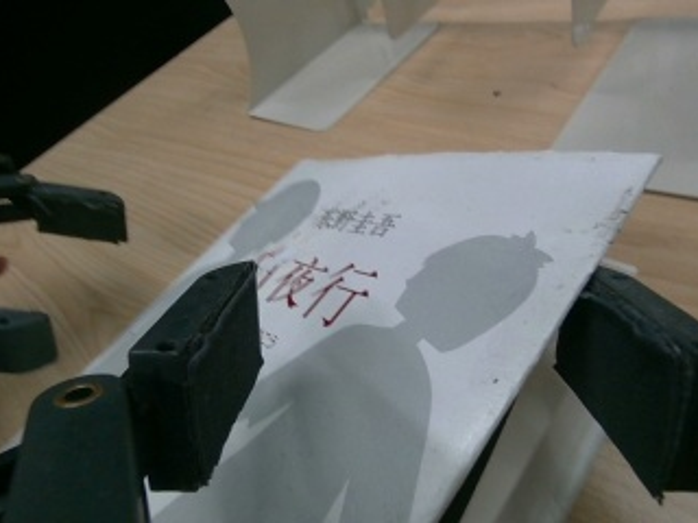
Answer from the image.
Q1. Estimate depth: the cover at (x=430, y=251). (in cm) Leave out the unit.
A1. 10.3

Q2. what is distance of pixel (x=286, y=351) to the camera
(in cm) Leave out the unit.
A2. 10.6

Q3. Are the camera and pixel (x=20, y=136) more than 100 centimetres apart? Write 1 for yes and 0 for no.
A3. 0

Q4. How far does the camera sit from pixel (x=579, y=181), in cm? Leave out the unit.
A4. 9.3

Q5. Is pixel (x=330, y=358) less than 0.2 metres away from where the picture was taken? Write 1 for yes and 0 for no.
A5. 1

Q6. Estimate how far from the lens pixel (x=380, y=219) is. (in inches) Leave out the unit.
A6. 5.4

